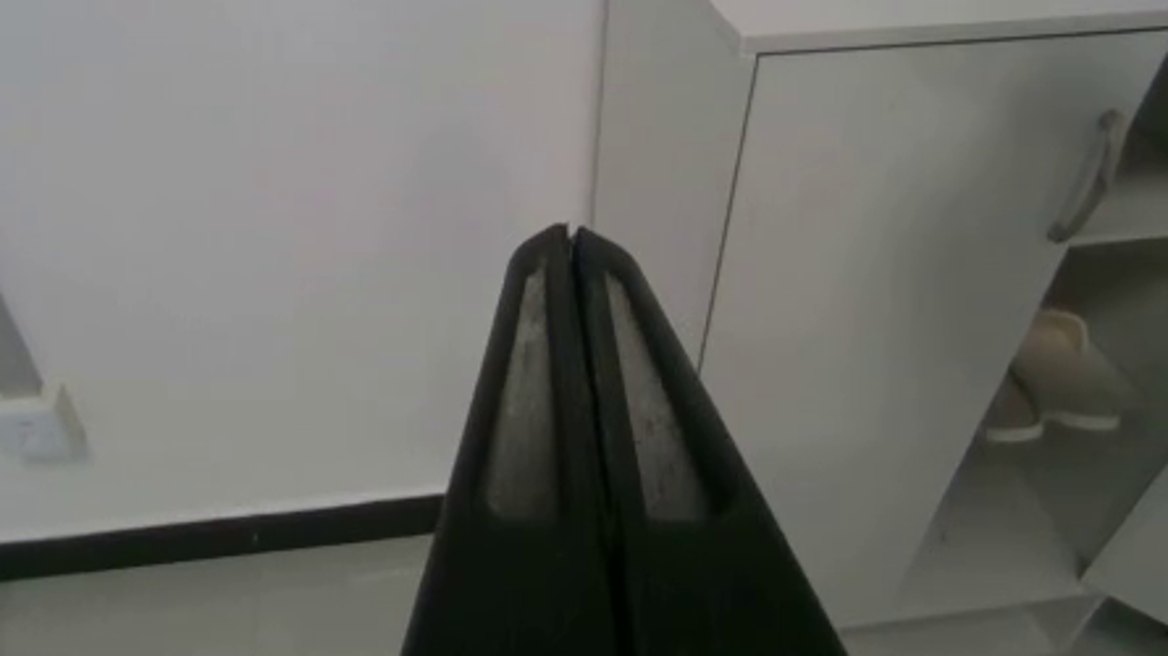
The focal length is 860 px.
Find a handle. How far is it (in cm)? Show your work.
Pixel: (1101, 164)
Endpoints: (1064, 243), (1121, 113)
Span in pixels = sqrt((1121 - 1064)**2 + (243 - 113)**2) = 142 px
Actual span ~ 8.7 cm
Distance = focal length * actual span / span in pixels = 860 * 8.7 / 142 = 52.7 cm
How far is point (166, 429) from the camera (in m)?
0.909
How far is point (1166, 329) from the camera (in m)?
0.773
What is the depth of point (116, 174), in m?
0.720
